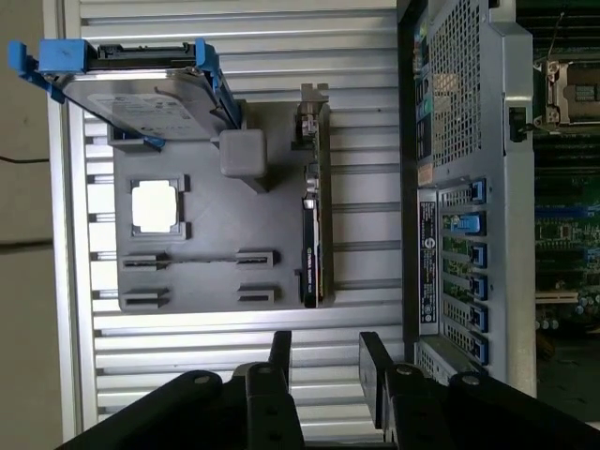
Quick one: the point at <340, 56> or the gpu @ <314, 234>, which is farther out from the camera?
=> the point at <340, 56>
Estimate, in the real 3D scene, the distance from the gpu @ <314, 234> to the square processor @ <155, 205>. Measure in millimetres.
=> 164 millimetres
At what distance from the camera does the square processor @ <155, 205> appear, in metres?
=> 0.356 metres
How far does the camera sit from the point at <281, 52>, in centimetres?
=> 37.6 centimetres
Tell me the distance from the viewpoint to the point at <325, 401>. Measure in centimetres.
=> 38.4 centimetres
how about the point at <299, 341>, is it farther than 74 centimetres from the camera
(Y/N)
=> N
